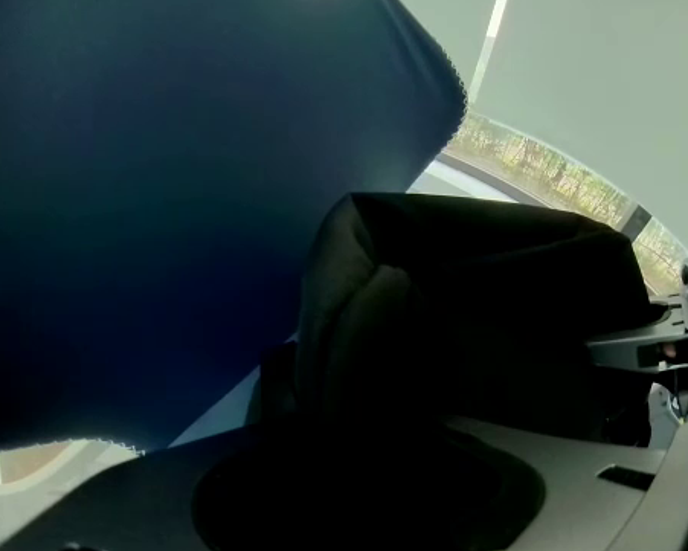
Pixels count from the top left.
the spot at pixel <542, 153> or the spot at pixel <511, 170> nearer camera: spot at pixel <542, 153>
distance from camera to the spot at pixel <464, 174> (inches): 40.8
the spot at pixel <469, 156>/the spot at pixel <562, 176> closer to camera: spot at pixel <562, 176>
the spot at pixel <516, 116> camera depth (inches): 27.4
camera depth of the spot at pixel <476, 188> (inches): 35.2
